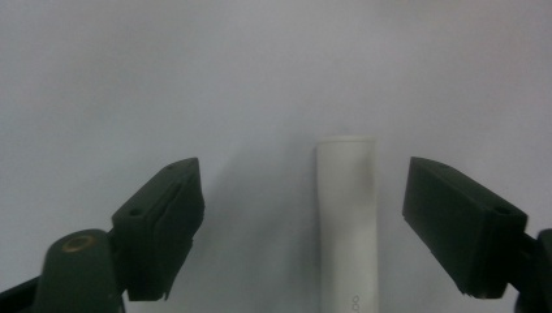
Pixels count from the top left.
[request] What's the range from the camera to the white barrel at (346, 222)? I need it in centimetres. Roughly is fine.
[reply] Relative to the camera, the white barrel at (346, 222) sits at a depth of 12 cm.
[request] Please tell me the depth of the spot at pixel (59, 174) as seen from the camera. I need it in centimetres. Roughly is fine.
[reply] The spot at pixel (59, 174) is at a depth of 12 cm.
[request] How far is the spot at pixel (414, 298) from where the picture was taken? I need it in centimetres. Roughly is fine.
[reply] Seen from the camera, the spot at pixel (414, 298) lies at a depth of 13 cm.
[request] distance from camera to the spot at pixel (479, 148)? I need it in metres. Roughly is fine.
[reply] The range from the camera to the spot at pixel (479, 148) is 0.14 m.
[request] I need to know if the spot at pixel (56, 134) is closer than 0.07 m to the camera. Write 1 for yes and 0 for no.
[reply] 0
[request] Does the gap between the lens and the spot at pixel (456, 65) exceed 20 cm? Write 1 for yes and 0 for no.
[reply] 0
